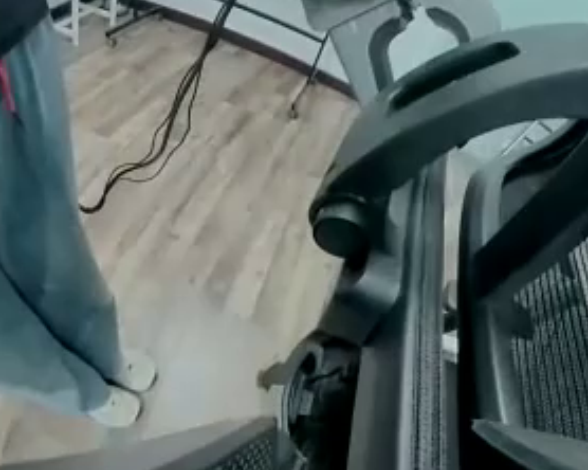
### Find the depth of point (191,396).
around 0.90 m

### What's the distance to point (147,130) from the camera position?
around 1.47 m

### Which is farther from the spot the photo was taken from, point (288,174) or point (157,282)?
point (288,174)

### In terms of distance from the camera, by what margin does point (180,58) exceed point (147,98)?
around 0.29 m

